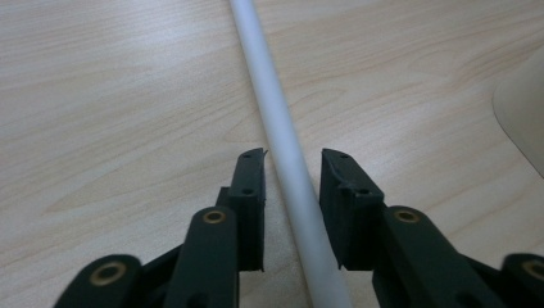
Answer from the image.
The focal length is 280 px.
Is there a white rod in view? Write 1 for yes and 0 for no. 1
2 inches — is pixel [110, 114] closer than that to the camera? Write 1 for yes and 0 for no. 0
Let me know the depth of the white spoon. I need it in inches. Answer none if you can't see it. none
